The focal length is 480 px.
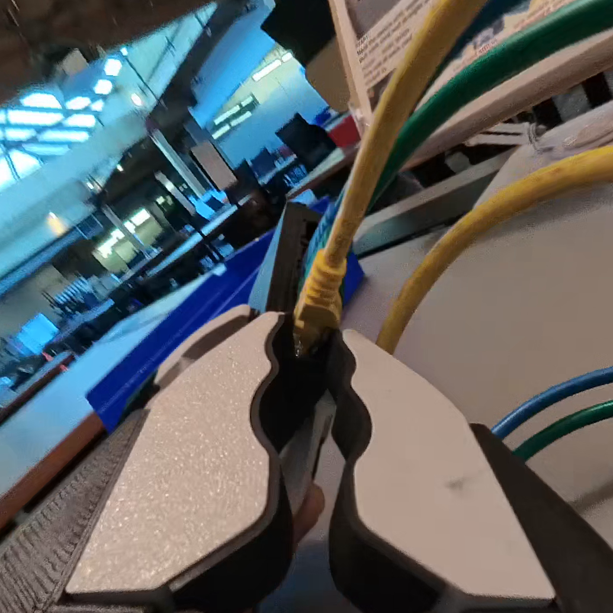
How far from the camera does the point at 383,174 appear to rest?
110mm

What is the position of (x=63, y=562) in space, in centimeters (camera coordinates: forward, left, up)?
(6.3, 3.4, -3.6)

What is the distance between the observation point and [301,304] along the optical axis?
130 millimetres

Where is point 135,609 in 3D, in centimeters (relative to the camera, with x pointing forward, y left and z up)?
(5.8, 2.2, -4.0)

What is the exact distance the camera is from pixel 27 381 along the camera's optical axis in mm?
3043

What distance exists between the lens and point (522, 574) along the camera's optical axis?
0.201ft

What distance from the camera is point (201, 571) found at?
0.06m

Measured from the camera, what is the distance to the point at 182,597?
60mm

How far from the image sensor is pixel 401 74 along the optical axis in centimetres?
9.0

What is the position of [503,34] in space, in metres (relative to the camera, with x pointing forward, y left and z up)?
(0.387, -0.149, 0.201)

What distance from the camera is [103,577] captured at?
2.43 inches

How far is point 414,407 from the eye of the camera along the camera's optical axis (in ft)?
0.31
